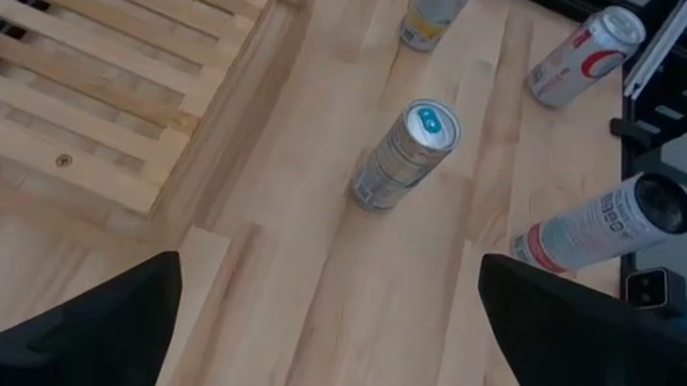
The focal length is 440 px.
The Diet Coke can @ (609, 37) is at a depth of 48 centimeters.
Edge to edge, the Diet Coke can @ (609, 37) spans 6 centimeters.
